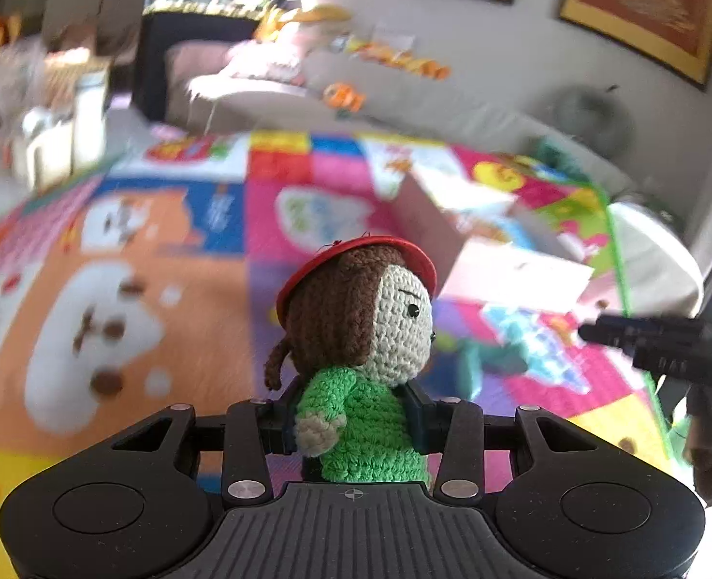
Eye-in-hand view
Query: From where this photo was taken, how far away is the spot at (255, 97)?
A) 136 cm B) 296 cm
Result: A
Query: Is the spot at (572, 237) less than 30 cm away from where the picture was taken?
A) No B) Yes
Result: A
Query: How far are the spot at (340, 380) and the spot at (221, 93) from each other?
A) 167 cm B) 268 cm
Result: A
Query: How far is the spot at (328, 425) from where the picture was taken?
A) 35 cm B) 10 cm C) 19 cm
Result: B
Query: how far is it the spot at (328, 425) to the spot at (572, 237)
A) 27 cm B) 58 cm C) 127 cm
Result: B
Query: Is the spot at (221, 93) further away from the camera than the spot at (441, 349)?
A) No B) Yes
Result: B
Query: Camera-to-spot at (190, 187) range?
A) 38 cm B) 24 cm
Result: A
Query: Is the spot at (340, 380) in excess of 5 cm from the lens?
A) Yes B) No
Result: A
